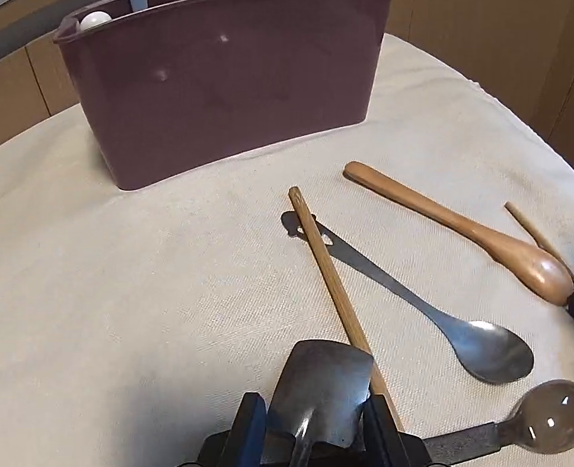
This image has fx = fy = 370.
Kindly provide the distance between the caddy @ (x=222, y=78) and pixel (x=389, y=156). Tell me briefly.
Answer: 11.1 cm or so.
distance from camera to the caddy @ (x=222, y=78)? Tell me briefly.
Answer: About 18.2 cm.
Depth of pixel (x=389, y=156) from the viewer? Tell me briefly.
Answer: Depth: 22.2 cm.
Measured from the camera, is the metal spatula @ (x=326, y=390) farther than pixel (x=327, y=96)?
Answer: No
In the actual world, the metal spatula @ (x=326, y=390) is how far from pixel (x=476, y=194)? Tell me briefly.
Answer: They're about 15.3 cm apart.
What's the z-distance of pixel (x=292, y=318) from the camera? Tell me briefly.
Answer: Depth: 14.8 cm.
